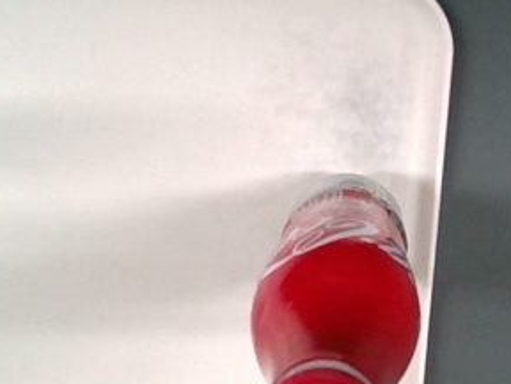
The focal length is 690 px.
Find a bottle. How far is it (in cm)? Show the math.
Pixel: (336, 310)
Edge pixels: (256, 353), (412, 353)
Apparent size = 412 - 256 = 156 px
Physical size ≈ 4.3 cm
Depth = focal length × physical size / apparent size = 690 × 4.3 / 156 = 19.0 cm
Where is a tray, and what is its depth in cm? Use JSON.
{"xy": [52, 155], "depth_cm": 33.9}
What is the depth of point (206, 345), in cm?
36.3
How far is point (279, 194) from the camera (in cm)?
34.2
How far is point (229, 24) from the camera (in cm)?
32.1
